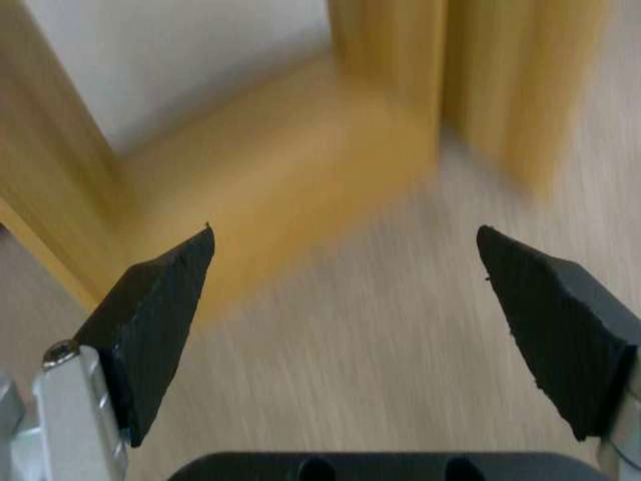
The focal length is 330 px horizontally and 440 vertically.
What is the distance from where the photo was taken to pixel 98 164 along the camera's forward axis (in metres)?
0.541

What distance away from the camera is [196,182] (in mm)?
525

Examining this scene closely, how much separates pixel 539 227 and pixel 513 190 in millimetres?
61

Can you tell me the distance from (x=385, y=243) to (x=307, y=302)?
0.435 ft

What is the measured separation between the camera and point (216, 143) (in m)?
0.563

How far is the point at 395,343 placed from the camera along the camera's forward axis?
40.8 cm

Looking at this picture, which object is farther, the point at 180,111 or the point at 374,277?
the point at 180,111

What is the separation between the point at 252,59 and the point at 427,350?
53.9cm

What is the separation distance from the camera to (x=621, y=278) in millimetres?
383

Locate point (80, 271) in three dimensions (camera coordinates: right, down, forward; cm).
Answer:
(-32.2, 3.4, 43.7)

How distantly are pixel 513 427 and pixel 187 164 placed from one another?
1.748 ft

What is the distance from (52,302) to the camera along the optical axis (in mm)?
528

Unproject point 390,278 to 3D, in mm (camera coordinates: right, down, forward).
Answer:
(98, 42, 456)

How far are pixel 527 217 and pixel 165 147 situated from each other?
58.8 cm

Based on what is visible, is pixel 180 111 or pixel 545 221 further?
pixel 180 111

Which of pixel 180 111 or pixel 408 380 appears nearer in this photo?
pixel 408 380

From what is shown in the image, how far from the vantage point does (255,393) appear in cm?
41.4

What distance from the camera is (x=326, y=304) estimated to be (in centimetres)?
45.6

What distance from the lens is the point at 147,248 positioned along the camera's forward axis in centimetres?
47.5

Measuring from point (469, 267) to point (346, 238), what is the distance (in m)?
0.177

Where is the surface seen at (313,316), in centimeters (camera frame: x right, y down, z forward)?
(-1.0, 8.1, 45.1)
